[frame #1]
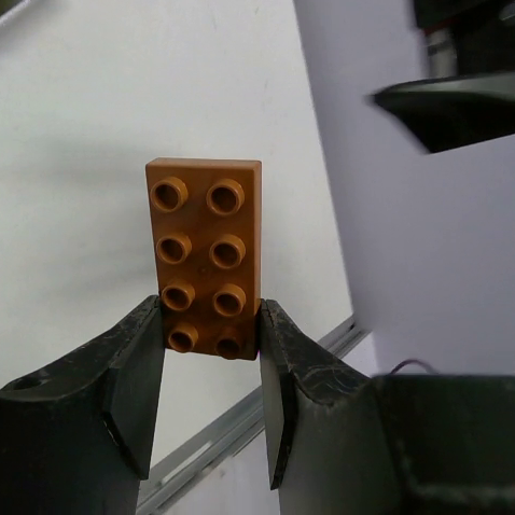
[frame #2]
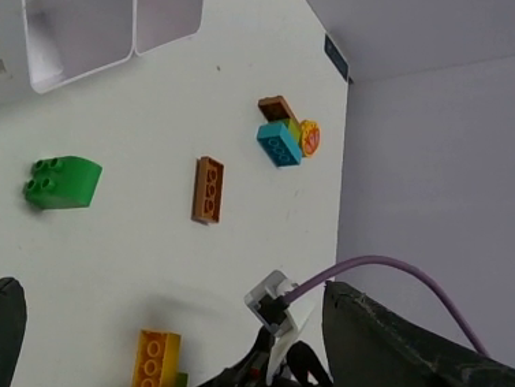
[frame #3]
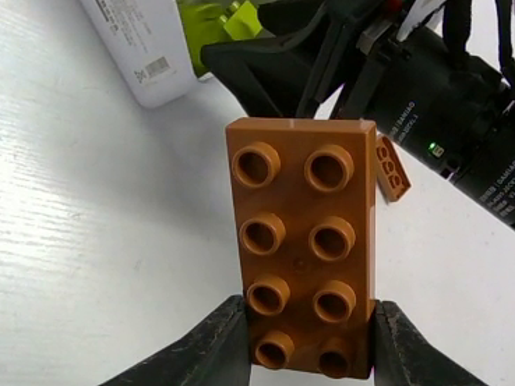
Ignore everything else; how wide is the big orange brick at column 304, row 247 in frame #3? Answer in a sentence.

For the big orange brick at column 304, row 247 in frame #3, the width is 1.2 inches.

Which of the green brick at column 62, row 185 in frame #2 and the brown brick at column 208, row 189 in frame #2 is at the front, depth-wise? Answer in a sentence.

In the comparison between the green brick at column 62, row 185 in frame #2 and the brown brick at column 208, row 189 in frame #2, the closer to the camera is the green brick.

